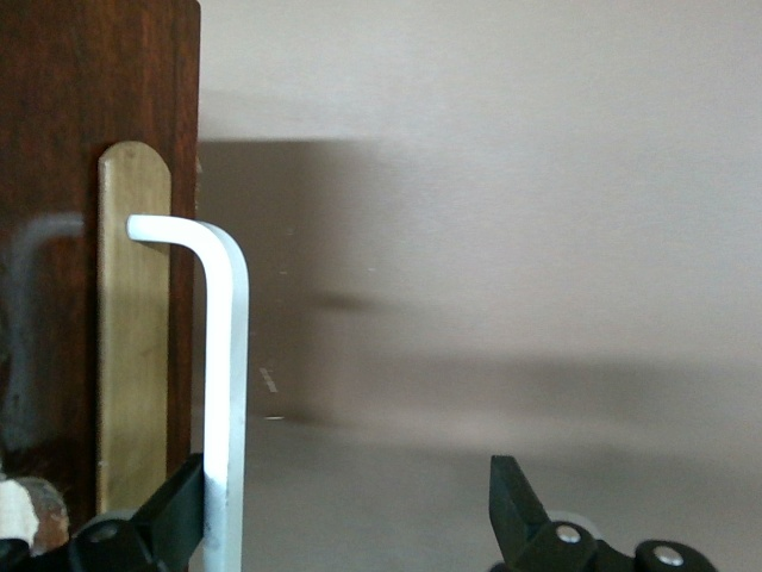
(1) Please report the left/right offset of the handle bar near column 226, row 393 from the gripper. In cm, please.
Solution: 3.4 left
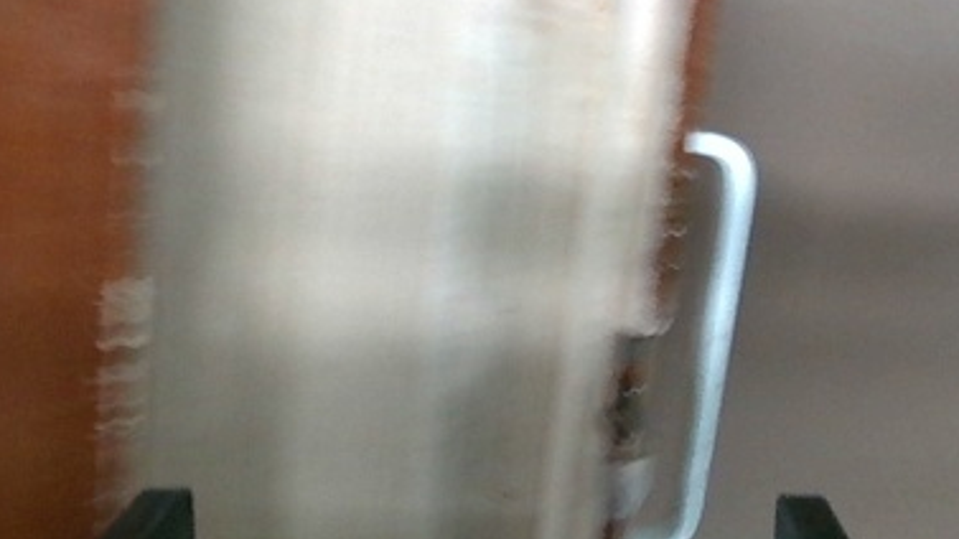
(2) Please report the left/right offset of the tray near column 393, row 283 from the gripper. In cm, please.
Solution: 5.0 left
